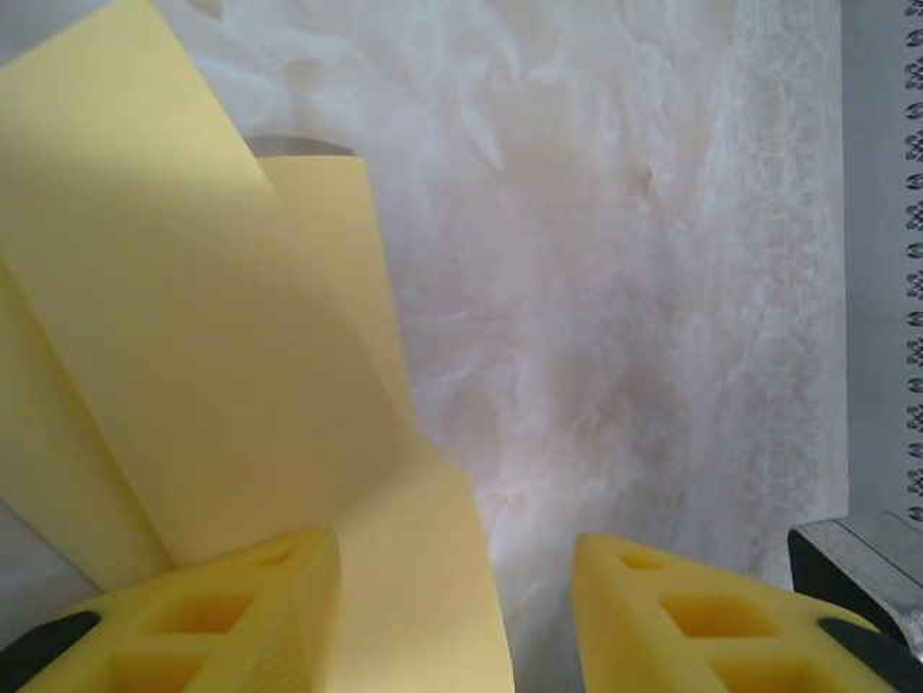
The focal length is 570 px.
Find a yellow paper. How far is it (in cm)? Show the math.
Location: (168, 275)
Opposite edges: (124, 468), (347, 320)
Span in the image = √((347 - 124)² + (468 - 320)²) = 268 px
Physical span ≈ 3.7 cm
Depth = focal length · physical span / span in the image = 570 · 3.7 / 268 = 7.9 cm
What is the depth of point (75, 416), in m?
0.073
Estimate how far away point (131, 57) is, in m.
0.073
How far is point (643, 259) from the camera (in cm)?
19.5
